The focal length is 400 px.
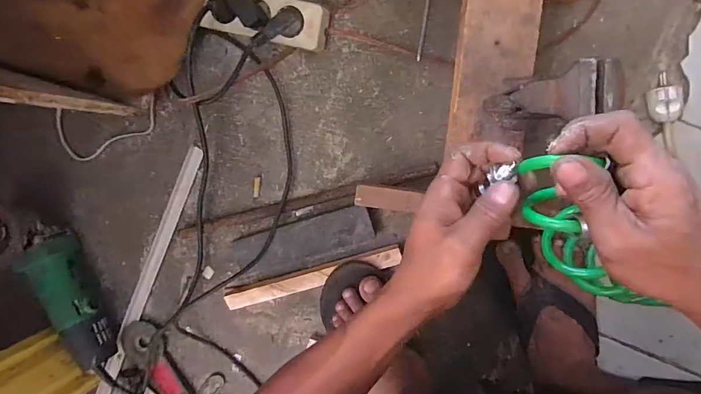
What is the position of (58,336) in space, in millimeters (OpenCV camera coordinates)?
(-417, 199, 585)

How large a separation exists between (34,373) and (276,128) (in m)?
0.46

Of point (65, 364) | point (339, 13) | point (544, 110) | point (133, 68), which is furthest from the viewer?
point (65, 364)

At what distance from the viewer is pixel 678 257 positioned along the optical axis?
0.746 feet

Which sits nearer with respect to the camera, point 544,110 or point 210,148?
point 544,110

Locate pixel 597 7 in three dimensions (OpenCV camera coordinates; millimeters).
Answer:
(323, -248, 501)

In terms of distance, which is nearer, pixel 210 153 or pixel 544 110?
pixel 544 110

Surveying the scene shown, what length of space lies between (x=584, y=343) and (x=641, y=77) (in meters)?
0.35

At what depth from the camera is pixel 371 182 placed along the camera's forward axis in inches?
21.98

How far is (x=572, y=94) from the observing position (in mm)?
348

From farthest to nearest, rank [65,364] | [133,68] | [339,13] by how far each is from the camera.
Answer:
[65,364] → [339,13] → [133,68]

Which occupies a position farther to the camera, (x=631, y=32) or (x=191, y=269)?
(x=191, y=269)

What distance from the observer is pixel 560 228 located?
27.8 cm

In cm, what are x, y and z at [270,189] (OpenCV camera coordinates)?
(-11.5, -1.2, 57.5)

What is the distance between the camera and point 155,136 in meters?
0.59

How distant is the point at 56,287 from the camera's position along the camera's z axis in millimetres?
571

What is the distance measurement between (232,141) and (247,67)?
0.351ft

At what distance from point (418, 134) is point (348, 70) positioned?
0.433 feet

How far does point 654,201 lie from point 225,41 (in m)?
0.53

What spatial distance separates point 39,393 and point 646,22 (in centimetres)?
93.6

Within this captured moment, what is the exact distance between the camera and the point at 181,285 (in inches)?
24.22

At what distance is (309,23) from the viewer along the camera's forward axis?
0.50 metres

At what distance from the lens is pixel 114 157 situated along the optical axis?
0.60m
